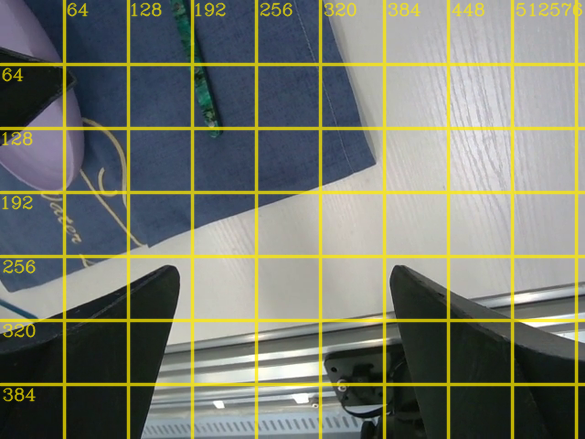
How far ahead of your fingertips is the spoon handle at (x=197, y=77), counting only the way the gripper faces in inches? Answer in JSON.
{"estimate_in": 8.0}

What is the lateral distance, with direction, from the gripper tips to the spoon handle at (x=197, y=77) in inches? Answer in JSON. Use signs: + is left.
{"left_in": 3.0}

